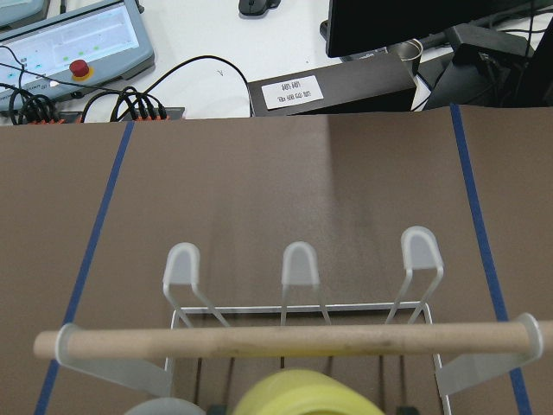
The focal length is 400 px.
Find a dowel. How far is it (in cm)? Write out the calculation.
Pixel: (452, 337)
Opposite edges: (67, 345), (527, 337)
Size in pixels = sqrt((527 - 67)^2 + (345 - 337)^2) = 460 px
Actual size: about 21.5 cm
Depth = focal length * actual size / size in pixels = 400 * 21.5 / 460 = 18.7 cm
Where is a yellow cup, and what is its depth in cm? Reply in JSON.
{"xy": [295, 391], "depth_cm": 17.9}
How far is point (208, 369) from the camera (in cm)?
34.2
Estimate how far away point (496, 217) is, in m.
0.40
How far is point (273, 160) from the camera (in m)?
0.46
